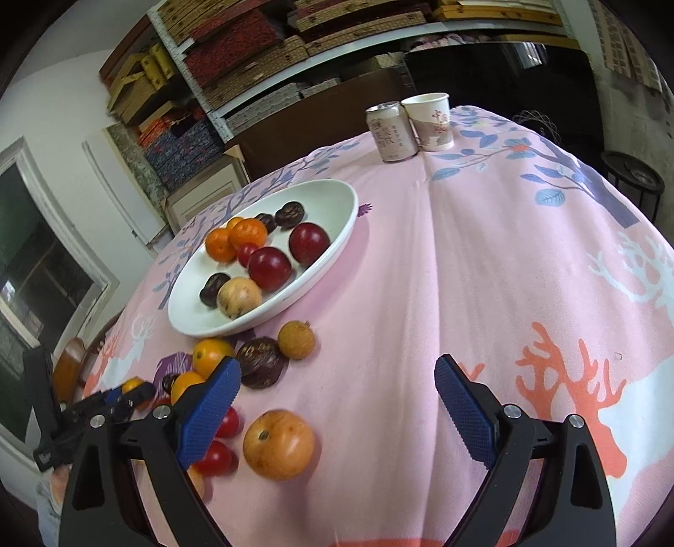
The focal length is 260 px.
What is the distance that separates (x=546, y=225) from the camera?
0.493 ft

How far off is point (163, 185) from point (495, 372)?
6.047 ft

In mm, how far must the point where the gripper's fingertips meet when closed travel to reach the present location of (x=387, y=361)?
37

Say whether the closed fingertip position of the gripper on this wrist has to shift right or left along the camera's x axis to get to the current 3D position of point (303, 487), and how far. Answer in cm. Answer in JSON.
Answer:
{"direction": "left", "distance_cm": 2.1}

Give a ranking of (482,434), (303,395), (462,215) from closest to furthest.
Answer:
(482,434), (303,395), (462,215)

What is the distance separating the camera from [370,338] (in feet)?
0.553

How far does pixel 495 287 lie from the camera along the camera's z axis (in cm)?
14.7

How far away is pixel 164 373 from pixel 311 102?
3.673ft

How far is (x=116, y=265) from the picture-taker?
1007 mm

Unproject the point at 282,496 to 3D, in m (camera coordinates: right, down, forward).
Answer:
(-0.033, 0.122, 0.112)

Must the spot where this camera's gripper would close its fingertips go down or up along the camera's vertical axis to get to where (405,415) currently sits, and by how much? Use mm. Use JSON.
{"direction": "down", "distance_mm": 32}

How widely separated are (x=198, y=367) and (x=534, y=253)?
26.7cm

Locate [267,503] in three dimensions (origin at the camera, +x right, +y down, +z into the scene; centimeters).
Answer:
(-4.3, 13.0, 11.1)

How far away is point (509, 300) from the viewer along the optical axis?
0.136 meters

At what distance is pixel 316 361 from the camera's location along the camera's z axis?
0.574ft

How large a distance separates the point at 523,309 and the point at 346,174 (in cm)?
33.9

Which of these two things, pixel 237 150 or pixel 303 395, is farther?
pixel 237 150

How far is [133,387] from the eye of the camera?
0.206 meters

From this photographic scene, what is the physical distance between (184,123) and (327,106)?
37.03 inches

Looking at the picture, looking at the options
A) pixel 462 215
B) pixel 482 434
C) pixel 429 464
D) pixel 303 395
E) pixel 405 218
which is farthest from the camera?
pixel 405 218

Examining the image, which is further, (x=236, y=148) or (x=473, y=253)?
(x=236, y=148)

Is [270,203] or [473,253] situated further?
[270,203]

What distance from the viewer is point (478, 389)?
0.077 metres

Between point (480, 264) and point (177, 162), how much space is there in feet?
5.430

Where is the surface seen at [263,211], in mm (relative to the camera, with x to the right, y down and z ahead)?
(-113, -113, 364)

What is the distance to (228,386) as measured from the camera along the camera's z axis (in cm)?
9.5

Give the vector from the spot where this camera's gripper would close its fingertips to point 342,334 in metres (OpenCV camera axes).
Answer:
(0.001, -0.003, 0.052)
